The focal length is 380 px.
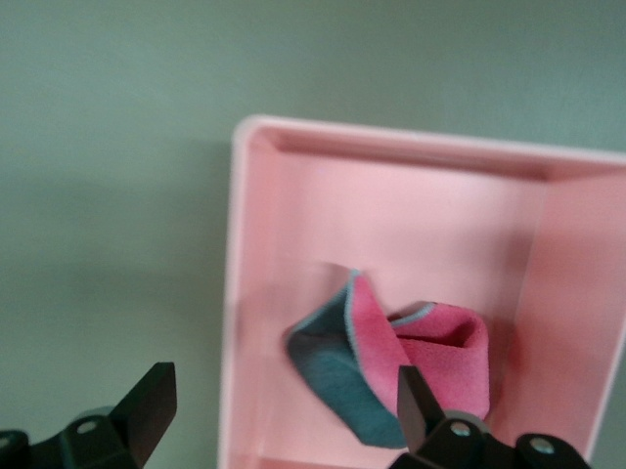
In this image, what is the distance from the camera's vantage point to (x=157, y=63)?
29.5cm

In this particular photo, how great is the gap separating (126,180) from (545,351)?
0.361m

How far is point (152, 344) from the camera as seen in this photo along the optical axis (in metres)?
0.345

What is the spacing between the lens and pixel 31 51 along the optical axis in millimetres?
296

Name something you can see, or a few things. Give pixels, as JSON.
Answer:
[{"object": "cloth", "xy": [392, 365]}]

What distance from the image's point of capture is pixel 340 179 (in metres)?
0.309

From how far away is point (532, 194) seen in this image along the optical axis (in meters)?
0.307

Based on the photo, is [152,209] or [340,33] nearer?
[340,33]

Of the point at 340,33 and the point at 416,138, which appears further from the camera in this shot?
the point at 340,33

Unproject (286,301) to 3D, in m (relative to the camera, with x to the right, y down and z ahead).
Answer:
(-0.026, 0.058, 0.335)

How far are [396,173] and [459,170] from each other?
50mm

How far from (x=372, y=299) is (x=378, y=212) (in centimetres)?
7.2

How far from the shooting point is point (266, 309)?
0.335m

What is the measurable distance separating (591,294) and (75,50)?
41.7 centimetres

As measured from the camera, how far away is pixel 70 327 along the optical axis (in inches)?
13.55

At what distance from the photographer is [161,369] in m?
0.140

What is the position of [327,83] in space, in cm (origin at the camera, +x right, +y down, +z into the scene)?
(0.9, -11.9, 29.5)

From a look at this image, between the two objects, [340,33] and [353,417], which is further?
[353,417]
